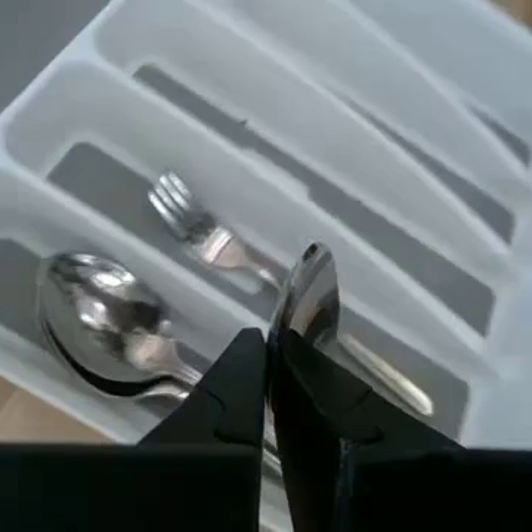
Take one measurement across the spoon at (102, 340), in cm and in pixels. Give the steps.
Actual span ≈ 4.1 cm
Edge pixels: (74, 370), (151, 290)
Span in pixels = √((151 − 74)² + (370 − 290)²) = 111 px
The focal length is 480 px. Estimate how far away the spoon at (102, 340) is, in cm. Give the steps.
Distance = focal length × actual span / span in pixels = 480 × 4.1 / 111 = 17.7 cm
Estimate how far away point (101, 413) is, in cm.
16.8
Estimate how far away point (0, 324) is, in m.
0.19
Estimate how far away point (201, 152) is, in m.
0.22
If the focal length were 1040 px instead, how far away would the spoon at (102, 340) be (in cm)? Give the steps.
Distance = focal length × actual span / span in pixels = 1040 × 4.1 / 111 = 38.4 cm
